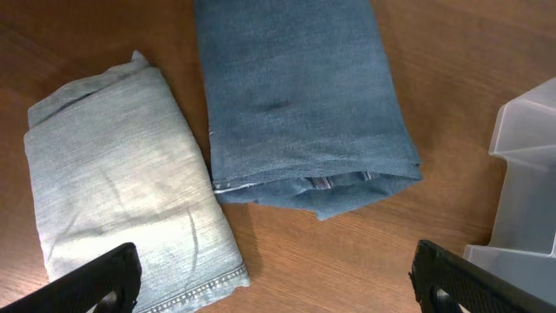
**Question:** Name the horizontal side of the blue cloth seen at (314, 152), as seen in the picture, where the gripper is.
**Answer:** Left.

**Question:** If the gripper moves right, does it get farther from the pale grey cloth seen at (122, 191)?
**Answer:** Yes.

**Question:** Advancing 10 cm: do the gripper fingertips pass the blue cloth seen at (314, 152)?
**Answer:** No.

